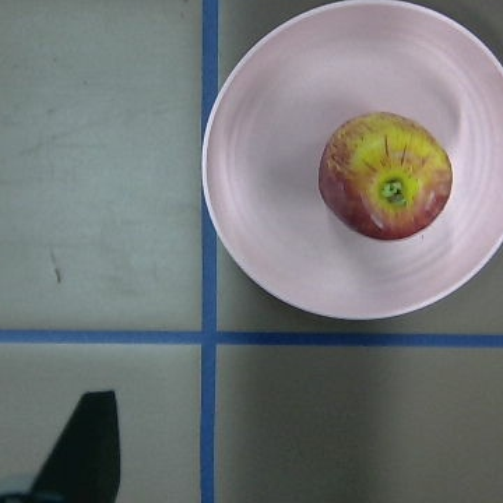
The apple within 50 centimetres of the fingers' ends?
Yes
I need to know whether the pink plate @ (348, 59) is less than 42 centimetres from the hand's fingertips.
Yes
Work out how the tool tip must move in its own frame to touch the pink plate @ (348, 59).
Right 4.1 centimetres / up 10.0 centimetres / forward 24.7 centimetres
